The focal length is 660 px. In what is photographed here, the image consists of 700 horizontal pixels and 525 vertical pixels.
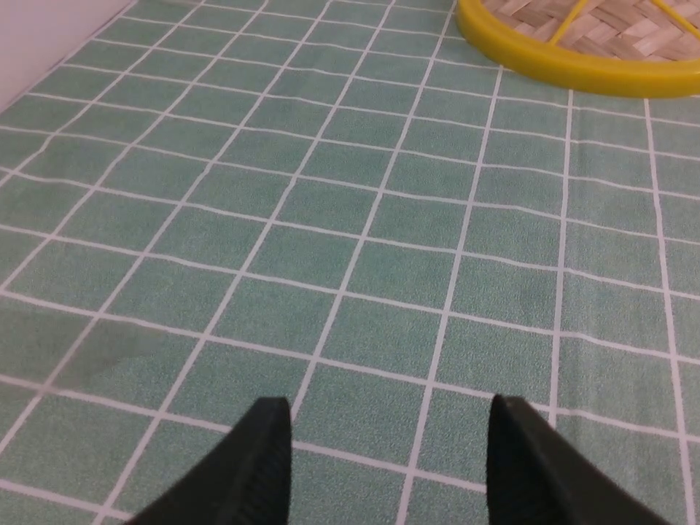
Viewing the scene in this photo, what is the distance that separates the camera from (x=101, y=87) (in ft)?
1.429

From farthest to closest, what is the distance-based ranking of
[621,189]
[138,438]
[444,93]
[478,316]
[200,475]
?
[444,93]
[621,189]
[478,316]
[138,438]
[200,475]

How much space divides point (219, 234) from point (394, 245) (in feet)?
0.289

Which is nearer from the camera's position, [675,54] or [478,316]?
[478,316]

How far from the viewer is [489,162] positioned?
382 mm

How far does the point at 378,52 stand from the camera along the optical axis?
0.480m

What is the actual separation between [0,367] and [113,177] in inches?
5.14

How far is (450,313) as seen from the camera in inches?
11.64

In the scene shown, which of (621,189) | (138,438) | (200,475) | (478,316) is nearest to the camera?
(200,475)

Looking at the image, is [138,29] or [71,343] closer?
[71,343]

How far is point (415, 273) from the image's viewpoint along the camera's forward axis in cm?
31.4

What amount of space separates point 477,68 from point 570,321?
0.237 meters

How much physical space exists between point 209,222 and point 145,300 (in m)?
0.059

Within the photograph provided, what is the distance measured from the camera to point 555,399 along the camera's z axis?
0.861 feet

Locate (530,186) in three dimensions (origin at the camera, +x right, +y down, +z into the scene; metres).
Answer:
(0.101, -0.043, 0.366)

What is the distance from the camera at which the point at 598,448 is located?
9.72 inches

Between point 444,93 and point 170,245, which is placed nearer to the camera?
point 170,245

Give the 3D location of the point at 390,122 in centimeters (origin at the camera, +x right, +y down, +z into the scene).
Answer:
(2.5, -8.7, 41.1)

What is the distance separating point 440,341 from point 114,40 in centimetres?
35.1

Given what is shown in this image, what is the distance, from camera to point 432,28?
509mm

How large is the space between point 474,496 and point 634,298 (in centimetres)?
13.2

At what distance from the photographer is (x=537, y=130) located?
40.7 cm

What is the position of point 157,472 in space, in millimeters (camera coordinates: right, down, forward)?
(-69, 75, 238)
